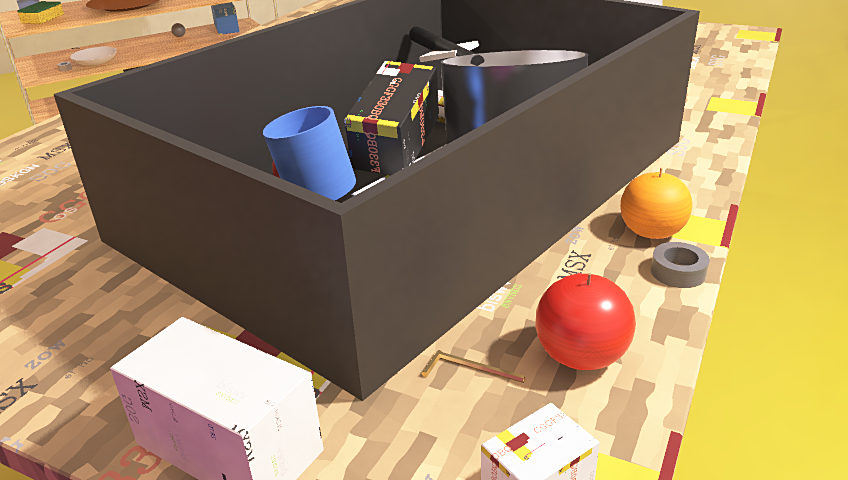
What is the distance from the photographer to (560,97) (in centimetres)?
66.3

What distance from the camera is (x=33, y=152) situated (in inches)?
39.60

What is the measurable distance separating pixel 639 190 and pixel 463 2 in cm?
48.0

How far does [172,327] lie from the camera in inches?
21.09

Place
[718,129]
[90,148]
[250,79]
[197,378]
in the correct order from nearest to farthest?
1. [197,378]
2. [90,148]
3. [250,79]
4. [718,129]

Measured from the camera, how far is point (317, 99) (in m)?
0.960

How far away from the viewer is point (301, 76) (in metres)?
0.926

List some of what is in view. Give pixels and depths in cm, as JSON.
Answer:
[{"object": "tile", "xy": [447, 53], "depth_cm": 94.1}, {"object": "hex key", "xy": [472, 365], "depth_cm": 59.6}]

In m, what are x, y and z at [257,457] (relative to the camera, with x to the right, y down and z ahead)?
(-0.106, 0.139, 0.461)

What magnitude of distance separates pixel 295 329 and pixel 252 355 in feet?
0.287

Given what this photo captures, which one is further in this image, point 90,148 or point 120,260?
point 120,260

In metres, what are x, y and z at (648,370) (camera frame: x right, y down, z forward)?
(0.183, 0.106, 0.588)

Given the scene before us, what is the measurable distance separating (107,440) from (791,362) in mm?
1374

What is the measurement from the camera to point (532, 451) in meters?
0.456

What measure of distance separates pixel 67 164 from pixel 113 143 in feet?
1.181

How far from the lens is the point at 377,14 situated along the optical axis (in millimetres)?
996

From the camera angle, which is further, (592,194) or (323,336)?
(592,194)

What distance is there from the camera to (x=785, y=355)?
1.505 m
